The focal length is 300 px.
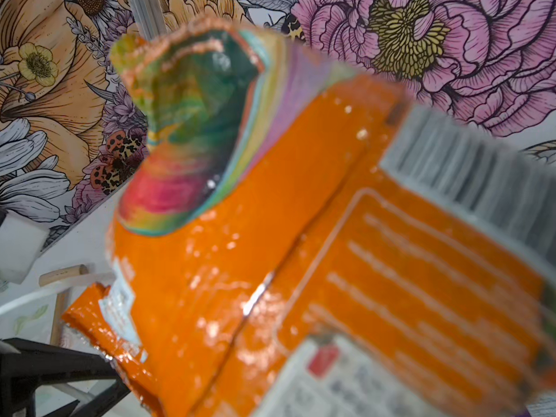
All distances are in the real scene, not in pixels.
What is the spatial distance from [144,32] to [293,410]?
0.728m

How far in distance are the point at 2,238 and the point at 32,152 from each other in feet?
1.676

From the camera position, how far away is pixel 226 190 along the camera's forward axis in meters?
0.060

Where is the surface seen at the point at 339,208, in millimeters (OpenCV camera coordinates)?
(11, 0, 55)

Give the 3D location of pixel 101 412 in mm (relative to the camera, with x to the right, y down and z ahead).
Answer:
(-111, 119, 178)

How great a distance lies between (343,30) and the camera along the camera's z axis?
416mm

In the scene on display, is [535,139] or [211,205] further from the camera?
[535,139]

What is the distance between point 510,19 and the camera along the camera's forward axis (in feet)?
1.048

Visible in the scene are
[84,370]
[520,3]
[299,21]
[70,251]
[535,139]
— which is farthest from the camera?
[70,251]

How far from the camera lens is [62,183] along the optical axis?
0.595 meters

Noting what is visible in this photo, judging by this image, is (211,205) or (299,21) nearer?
(211,205)

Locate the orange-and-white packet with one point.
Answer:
[300,279]

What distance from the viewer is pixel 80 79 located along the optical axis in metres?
0.549

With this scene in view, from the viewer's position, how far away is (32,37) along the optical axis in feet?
1.518

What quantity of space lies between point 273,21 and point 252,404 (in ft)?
1.683

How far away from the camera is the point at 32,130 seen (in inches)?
20.12

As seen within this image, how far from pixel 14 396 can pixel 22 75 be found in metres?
0.526

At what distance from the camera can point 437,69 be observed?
383mm
